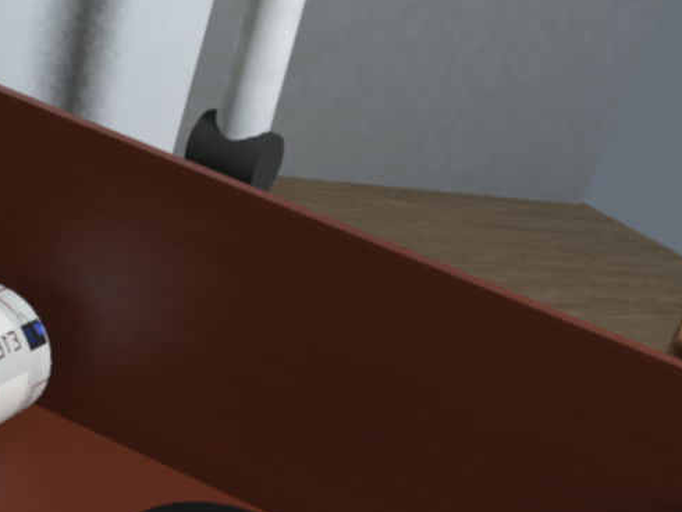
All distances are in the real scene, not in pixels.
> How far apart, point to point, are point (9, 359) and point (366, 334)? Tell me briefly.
Point (9, 359) and point (366, 334) are 18.1cm apart.
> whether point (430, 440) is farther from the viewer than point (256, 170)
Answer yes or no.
No.
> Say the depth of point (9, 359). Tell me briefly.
The distance between the lens and point (9, 359) is 54.3cm.
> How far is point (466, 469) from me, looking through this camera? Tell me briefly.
Point (466, 469) is at a depth of 55.2cm.
